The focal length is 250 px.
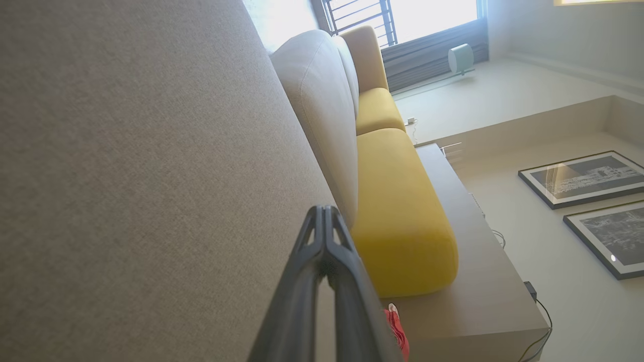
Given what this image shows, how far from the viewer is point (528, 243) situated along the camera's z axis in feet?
4.339

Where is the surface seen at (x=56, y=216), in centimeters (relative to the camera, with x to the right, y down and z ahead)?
(-11.8, 1.1, 10.3)

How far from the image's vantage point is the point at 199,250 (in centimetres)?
16.9

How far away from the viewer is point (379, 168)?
1318 millimetres

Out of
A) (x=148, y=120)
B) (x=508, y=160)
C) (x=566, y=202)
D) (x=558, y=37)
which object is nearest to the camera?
(x=148, y=120)

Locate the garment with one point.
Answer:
(397, 327)

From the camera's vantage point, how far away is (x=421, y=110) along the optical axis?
2.660m

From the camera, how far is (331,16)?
3421mm

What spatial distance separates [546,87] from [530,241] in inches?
66.29

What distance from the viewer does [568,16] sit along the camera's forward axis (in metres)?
2.156

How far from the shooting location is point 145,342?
13.0cm

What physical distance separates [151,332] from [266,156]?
0.191 metres

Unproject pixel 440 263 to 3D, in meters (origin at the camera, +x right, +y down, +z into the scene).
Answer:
(0.432, 0.260, 0.891)

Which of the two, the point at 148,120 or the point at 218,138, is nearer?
the point at 148,120

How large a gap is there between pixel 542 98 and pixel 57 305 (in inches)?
112.25

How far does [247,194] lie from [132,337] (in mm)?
131

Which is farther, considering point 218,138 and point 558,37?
point 558,37

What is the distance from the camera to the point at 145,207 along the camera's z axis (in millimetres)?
140
